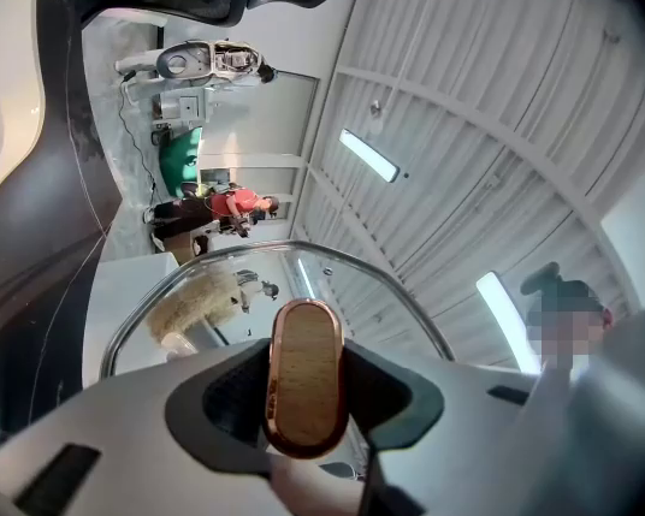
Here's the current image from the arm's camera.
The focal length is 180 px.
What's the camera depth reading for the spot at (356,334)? 3.39 m
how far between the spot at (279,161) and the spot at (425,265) 3.27 m
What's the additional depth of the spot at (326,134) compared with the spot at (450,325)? 1.35 m
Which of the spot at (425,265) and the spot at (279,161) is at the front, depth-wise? The spot at (425,265)
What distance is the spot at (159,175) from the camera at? 1.84 m
